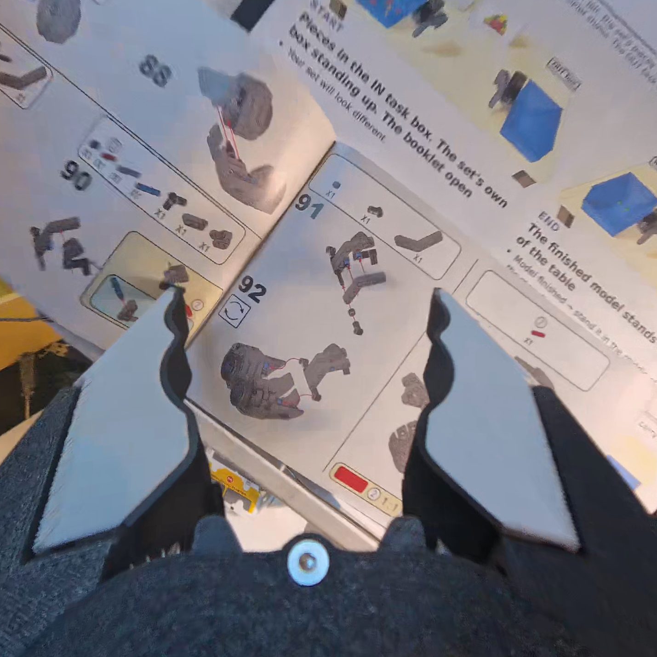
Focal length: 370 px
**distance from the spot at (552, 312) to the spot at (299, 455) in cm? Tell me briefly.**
Going straight from the spot at (552, 312) to the spot at (299, 455) covers 12.8 centimeters.

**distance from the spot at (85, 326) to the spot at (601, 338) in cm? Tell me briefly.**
Going straight from the spot at (85, 326) to the spot at (601, 338) covers 22.2 centimeters.

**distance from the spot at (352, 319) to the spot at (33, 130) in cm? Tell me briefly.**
Going straight from the spot at (352, 319) to the spot at (33, 130) covers 14.8 centimeters.

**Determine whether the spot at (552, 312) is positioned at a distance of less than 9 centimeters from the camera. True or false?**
false

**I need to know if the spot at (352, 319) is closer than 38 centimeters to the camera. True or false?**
true

